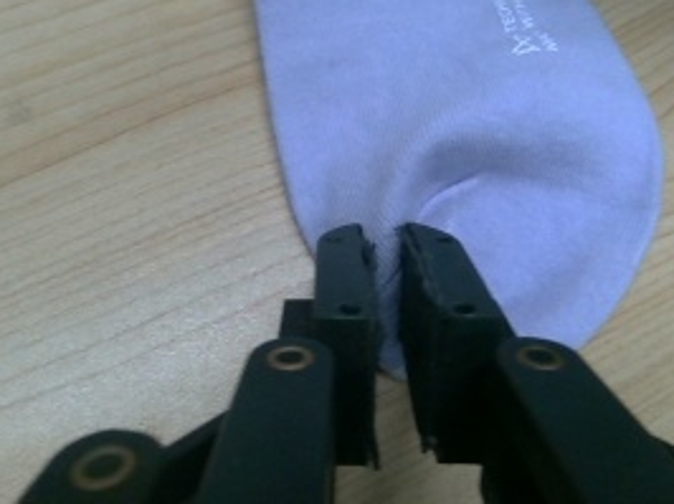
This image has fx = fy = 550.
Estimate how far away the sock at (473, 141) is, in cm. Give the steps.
True size: about 7.6 cm
Edges: (277, 141), (657, 141)
Size in the image = 657 - 277 = 380 px
Distance = focal length * true size / size in the image = 550 * 7.6 / 380 = 11.0 cm
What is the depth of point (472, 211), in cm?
10.3
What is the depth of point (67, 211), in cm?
11.7
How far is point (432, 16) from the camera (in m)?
0.12
